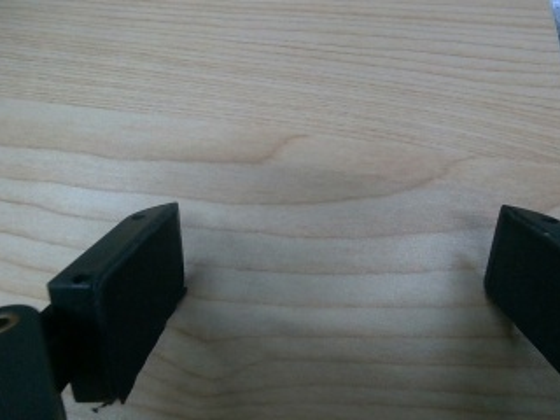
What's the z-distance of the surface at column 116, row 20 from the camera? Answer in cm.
15.5
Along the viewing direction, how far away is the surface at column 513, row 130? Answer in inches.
4.7
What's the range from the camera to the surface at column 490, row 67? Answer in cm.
13.4
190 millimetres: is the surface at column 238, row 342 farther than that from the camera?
No
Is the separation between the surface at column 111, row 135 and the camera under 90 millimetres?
No
